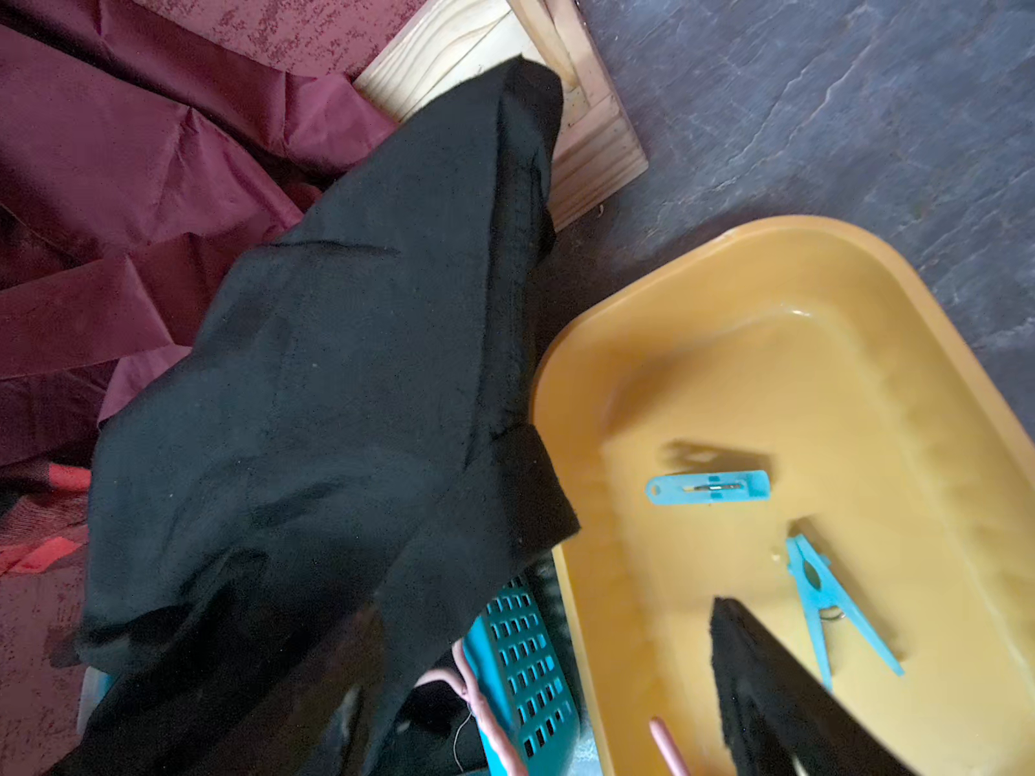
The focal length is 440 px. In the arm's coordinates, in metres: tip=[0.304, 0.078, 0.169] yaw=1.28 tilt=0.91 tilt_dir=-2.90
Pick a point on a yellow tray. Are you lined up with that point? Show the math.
Yellow tray: at (935, 416)
Going straight down, the gripper lands at: (712, 566)
Offset right in the image ≈ 0.094 m
Offset up in the image ≈ 0.057 m
Image right, in the arm's axes = (cos(yaw), sin(yaw)) = (cos(1.28), sin(1.28)) = (0.287, 0.958)
Image up, in the arm's axes = (-sin(yaw), cos(yaw)) = (-0.958, 0.287)
Move = offset right × image right + offset up × image up = 0.094 × (0.287, 0.958) + 0.057 × (-0.958, 0.287) = (-0.028, 0.106) m
Target = tip + move = (0.304, 0.078) + (-0.028, 0.106) = (0.276, 0.184) m
Length of the move = √((-0.028)² + 0.106²) = 0.110 m
Lined up (within 0.02 m)? 0.110 ≥ 0.02, so no
